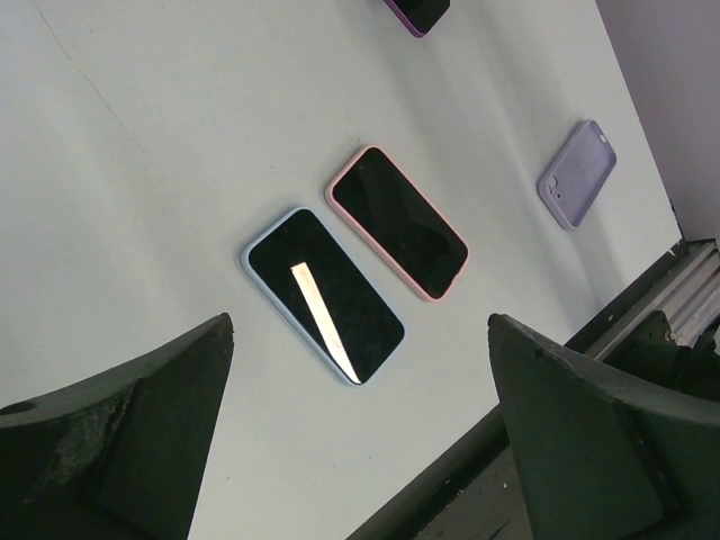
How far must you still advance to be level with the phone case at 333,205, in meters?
0.204
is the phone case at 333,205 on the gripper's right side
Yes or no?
no
